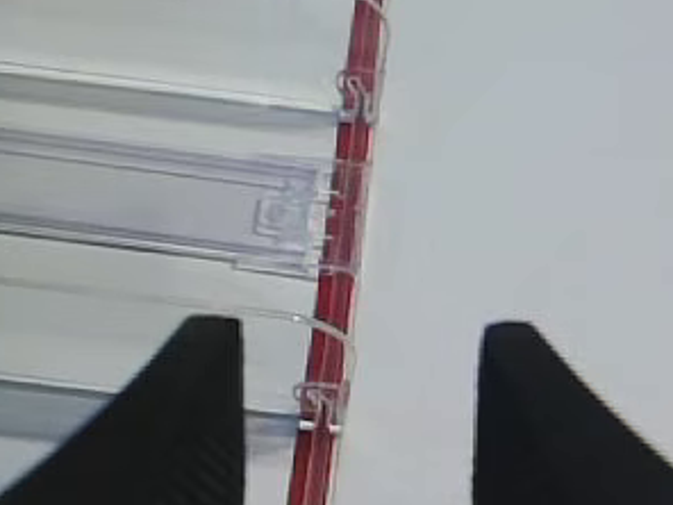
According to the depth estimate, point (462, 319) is 32 centimeters from the camera.
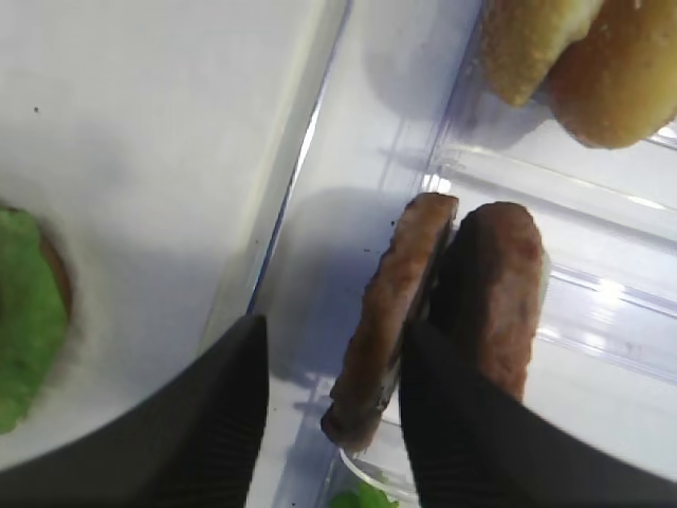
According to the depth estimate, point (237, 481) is 9 centimeters from the camera.
